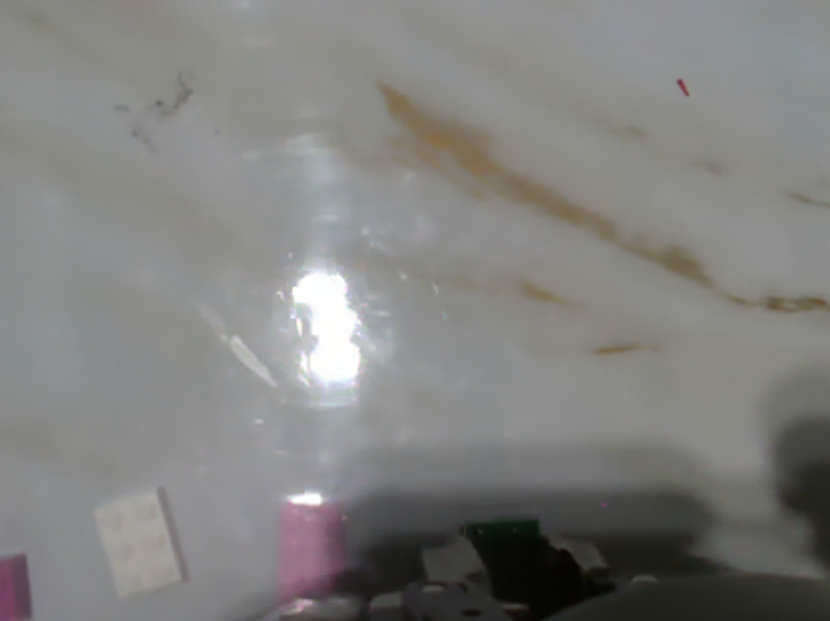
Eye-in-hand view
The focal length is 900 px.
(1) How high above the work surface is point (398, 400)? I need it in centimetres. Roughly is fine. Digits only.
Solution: 0
